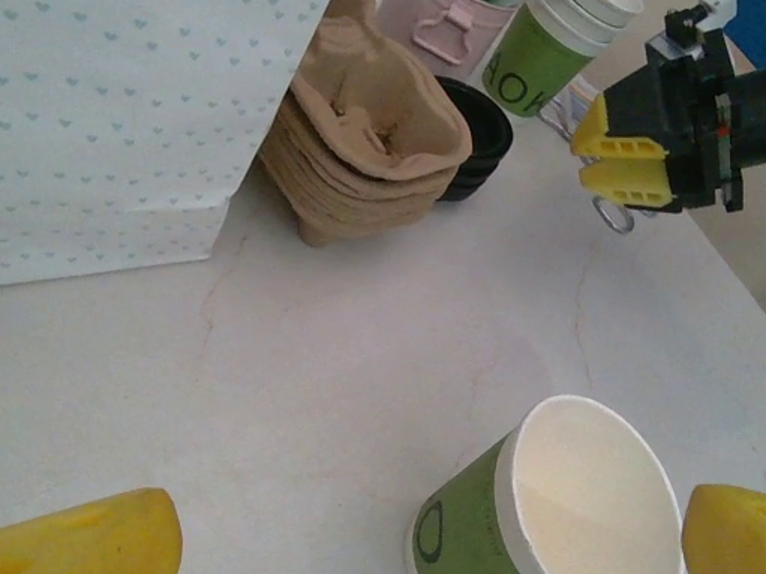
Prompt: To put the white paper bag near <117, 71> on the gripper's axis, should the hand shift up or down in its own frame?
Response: Move the gripper up.

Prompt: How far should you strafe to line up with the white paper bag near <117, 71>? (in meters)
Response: That's 0.104 meters left.

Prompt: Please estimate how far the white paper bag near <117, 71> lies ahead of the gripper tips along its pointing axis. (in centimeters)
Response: That'd be 14.0 centimeters.

